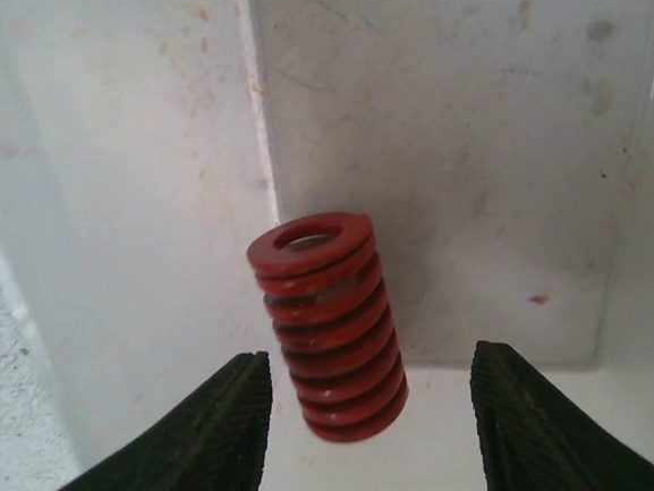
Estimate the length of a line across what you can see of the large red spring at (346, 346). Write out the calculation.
Real size ≈ 5.3 cm
Edge pixels: (302, 219), (377, 432)
Size in the image = √((377 - 302)² + (432 - 219)²) = 226 px
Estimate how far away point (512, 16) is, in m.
0.094
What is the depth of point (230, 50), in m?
0.103
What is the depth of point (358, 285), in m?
0.095
